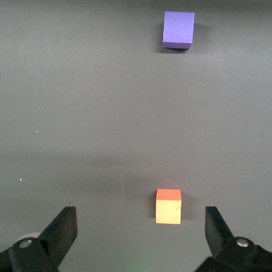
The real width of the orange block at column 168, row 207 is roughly 6 centimeters.
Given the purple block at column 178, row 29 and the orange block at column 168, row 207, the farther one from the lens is the orange block.
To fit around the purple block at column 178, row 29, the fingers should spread 6 centimeters.
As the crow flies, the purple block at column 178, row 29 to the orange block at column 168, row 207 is 40 centimeters.
